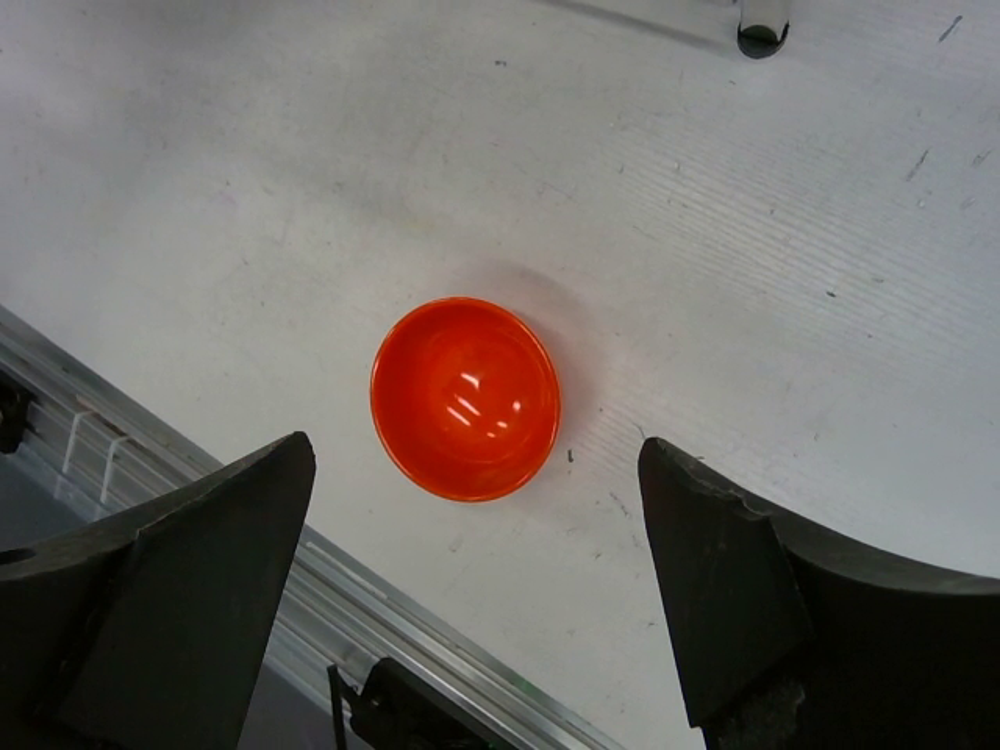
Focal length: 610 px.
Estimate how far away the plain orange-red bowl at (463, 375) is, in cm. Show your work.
Physical size ≈ 10.9 cm
Edges: (465, 299), (465, 500)
Size in the image = 500 - 299 = 201 px
Depth = focal length × physical size / size in the image = 610 × 10.9 / 201 = 33.1 cm
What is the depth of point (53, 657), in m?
0.064
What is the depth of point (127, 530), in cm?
8.7
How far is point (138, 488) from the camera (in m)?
0.522
